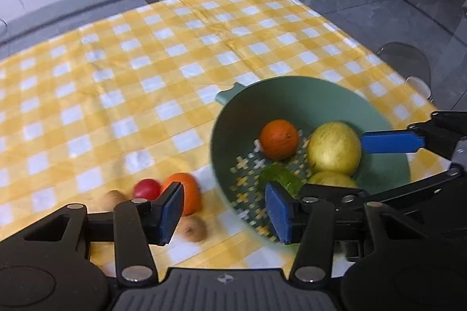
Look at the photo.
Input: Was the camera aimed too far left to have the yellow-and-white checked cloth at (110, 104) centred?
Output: No
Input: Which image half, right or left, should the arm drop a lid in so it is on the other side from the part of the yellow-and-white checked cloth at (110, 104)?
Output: Right
